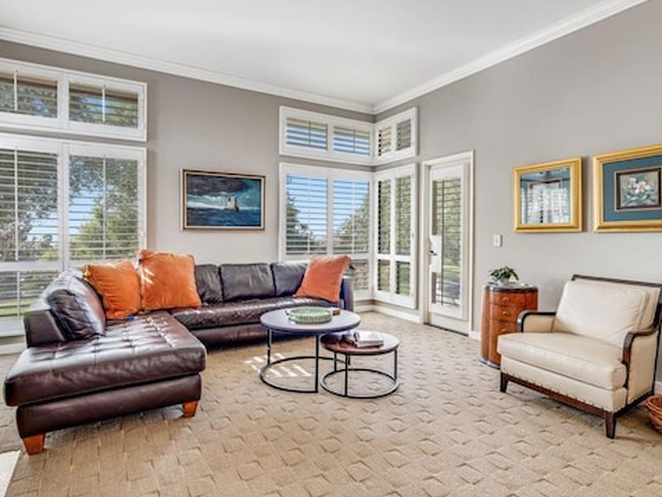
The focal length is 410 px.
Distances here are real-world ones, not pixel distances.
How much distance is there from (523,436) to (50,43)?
18.4 ft

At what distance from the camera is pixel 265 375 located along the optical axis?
3.63m

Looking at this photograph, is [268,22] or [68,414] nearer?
[68,414]

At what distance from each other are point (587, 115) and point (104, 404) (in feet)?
14.6

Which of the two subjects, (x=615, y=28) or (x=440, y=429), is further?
(x=615, y=28)

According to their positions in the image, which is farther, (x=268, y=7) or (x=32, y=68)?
(x=32, y=68)

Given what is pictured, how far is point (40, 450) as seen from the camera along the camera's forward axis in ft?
7.84

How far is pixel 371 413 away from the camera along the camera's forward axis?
2907mm

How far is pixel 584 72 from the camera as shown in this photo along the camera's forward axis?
372 cm

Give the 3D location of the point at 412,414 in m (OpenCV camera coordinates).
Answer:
(0.57, 1.14, 2.89)

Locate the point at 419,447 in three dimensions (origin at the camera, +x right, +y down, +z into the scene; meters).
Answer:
(0.52, 1.16, 2.45)

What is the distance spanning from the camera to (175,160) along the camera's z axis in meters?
5.03

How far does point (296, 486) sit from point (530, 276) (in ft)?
10.6

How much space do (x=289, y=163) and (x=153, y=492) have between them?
4.51m

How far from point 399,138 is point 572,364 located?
413cm

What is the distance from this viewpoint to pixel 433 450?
2.42 meters

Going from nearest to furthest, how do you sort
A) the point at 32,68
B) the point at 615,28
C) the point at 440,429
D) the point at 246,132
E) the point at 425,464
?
1. the point at 425,464
2. the point at 440,429
3. the point at 615,28
4. the point at 32,68
5. the point at 246,132

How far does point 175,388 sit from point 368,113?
16.8ft

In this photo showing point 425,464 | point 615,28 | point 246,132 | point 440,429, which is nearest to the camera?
point 425,464

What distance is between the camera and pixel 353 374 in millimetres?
3694

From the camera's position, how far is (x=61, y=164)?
440cm

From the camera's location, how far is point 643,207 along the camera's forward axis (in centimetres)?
329

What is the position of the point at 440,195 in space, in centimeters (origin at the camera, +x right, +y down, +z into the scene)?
(145, -71, 542)
